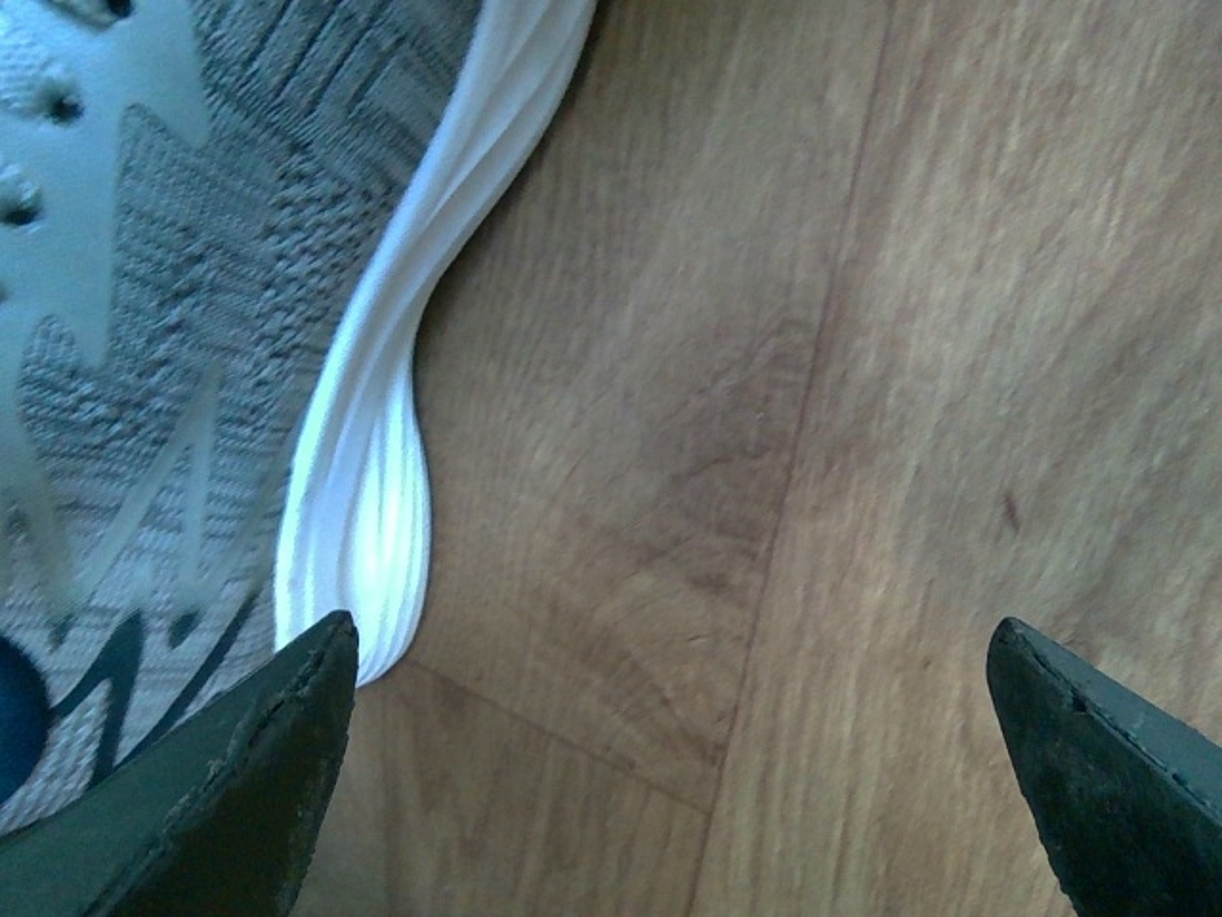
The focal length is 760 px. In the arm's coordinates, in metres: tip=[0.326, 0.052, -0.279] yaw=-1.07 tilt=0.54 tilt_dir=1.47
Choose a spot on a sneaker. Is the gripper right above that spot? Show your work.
Sneaker: pixel (243, 182)
Going straight down, the gripper lands at: (776, 528)
Error right in the image ≈ -0.064 m
Error up in the image ≈ 0.058 m
Image right, in the arm's axes = (cos(yaw), sin(yaw)) = (cos(-1.07), sin(-1.07)) = (0.480, -0.877)
Image up, in the arm's axes = (-sin(yaw), cos(yaw)) = (0.877, 0.480)
Move = error right · image right + error up · image up = -0.064 · (0.480, -0.877) + 0.058 · (0.877, 0.480) = (0.020, 0.084) m
Target = tip + move = (0.326, 0.052) + (0.020, 0.084) = (0.346, 0.136) m
Distance to move = √(0.020² + 0.084²) = 0.086 m
Lined up (within 0.02 m)? 0.086 ≥ 0.02, so no
